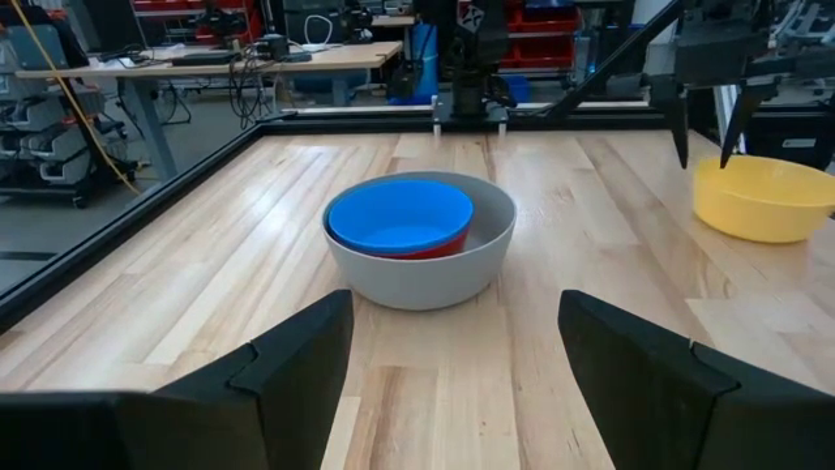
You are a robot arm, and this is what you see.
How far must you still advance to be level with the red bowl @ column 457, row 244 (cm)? 21.7 centimeters.
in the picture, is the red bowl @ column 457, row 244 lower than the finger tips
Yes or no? No.
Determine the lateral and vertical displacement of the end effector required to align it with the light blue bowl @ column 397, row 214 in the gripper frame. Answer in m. 0.034 meters left, 0.061 meters down.
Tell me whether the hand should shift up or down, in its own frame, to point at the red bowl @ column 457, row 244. Down.
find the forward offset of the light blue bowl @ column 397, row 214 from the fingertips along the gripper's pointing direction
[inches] 11.5 inches.
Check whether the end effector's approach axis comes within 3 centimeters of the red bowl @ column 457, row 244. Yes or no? No.
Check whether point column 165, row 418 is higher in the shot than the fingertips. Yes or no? No.
